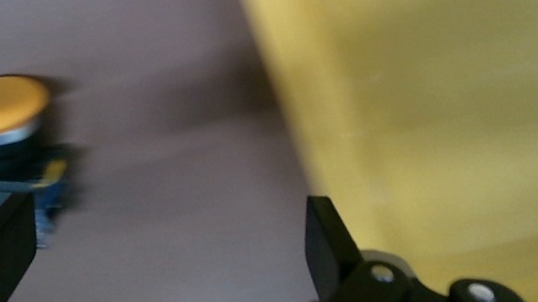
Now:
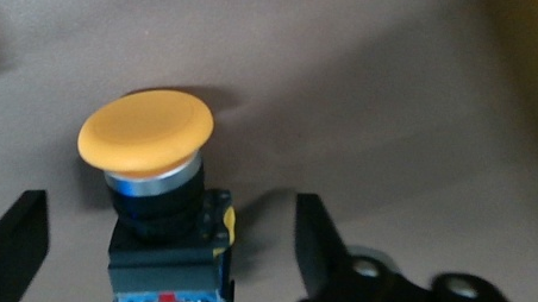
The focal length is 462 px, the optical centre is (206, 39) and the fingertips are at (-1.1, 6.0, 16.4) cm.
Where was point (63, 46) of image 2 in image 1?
out of view
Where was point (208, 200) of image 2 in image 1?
[45, 152]
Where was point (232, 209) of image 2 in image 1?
[64, 160]
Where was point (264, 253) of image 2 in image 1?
[90, 192]
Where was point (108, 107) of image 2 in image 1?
out of view
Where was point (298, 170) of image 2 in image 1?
[115, 137]
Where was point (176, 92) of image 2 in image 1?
[27, 79]
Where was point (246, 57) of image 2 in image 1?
[80, 61]
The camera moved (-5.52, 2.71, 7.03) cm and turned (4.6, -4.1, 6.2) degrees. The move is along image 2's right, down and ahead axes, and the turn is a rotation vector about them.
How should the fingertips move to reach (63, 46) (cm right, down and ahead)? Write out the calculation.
In image 1: out of view, so can't triangulate
Depth by eye ≈ 15.2 cm
Right of the camera = (x - centre x) * depth / focal length = (63 - 206) * 15.2 / 462 = -4.7 cm
Down from the camera = (y - centre y) * depth / focal length = (46 - 39) * 15.2 / 462 = 0.2 cm
From the fingertips = (right, down, depth) - fingertips = (-4.7, 0.2, 15.2) - (-1.1, 6.0, 16.4) = (-3.6, -5.8, -1.2) cm
Between the fingers? no
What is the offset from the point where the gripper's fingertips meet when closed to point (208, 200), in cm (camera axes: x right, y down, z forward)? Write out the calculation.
In image 1: (45, 152)
Lens distortion: small
Corrected for the turn = (45, 152) rotated by (-4.6, 4.1, -6.2) degrees = (93, 204)
Parallax in x = 93 - 208 = -115 px
Pixels from centre = 93 - 206 = -113 px
Depth = (focal length * move right - pixels from centre * move ahead) / parallax = (462 * (-5.52) - (-113) * 7.03) / (-115) = (-2550.24 - (-794.39)) / (-115) = -1755.85 / (-115) = 15.3 cm
Right of the camera = (x - centre x) * depth / focal length = (208 - 206) * 15.3 / 462 = 0.1 cm
Down from the camera = (y - centre y) * depth / focal length = (200 - 39) * 15.3 / 462 = 5.3 cm
From the fingertips = (right, down, depth) - fingertips = (0.1, 5.3, 15.3) - (-1.1, 6.0, 16.4) = (1.2, -0.7, -1.1) cm
Between the fingers? yes
